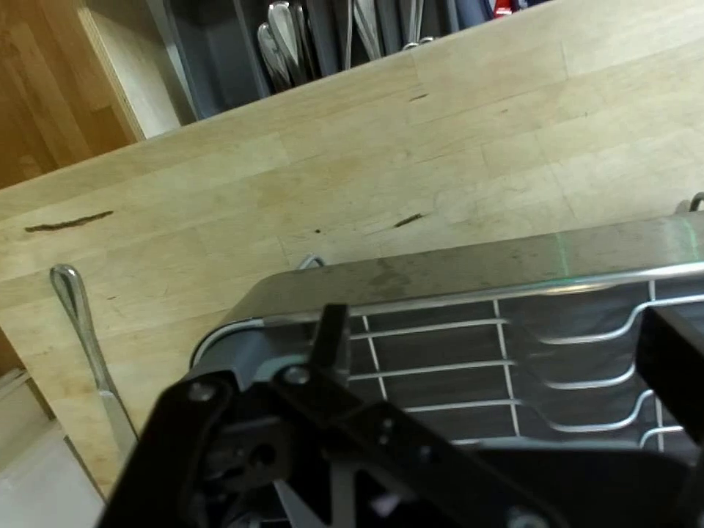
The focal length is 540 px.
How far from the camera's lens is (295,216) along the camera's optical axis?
389 mm

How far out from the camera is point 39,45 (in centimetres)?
141.8

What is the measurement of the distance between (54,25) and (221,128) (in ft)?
4.25

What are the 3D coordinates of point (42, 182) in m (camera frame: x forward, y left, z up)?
(0.428, 0.235, 0.062)

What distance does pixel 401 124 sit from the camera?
34.7cm

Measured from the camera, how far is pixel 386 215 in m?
0.37

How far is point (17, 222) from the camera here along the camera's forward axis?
17.61 inches

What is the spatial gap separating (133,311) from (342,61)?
28.8 centimetres

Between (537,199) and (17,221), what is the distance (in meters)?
0.40

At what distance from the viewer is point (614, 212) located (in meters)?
0.34

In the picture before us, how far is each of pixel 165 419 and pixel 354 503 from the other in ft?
0.12

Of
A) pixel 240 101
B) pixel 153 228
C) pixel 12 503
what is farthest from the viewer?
pixel 12 503

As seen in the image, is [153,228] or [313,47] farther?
[313,47]

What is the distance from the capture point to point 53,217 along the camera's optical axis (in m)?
0.44

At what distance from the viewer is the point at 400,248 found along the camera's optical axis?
379 mm

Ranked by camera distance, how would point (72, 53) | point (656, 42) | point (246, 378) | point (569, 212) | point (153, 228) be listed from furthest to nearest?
1. point (72, 53)
2. point (153, 228)
3. point (569, 212)
4. point (656, 42)
5. point (246, 378)

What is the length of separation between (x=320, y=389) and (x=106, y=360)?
42.6cm

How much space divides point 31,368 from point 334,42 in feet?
1.32

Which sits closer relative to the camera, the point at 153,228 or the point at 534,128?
the point at 534,128

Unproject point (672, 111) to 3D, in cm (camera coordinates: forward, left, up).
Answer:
(30.6, -18.9, 9.0)

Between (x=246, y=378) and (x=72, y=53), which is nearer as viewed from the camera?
(x=246, y=378)

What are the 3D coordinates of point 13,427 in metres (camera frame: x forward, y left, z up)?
(1.707, 1.022, -0.498)

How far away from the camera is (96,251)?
1.445ft
